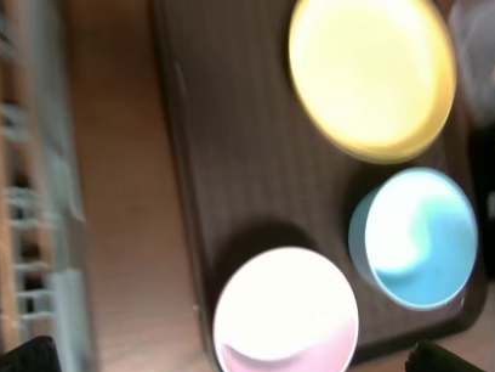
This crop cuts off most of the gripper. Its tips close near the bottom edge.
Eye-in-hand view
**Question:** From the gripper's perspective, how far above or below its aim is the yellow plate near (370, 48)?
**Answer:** I'd say 2.1 in up.

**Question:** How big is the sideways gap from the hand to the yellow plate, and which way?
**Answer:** Approximately 5.3 in right.

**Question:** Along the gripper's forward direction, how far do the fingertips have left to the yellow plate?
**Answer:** 13.9 in or so.

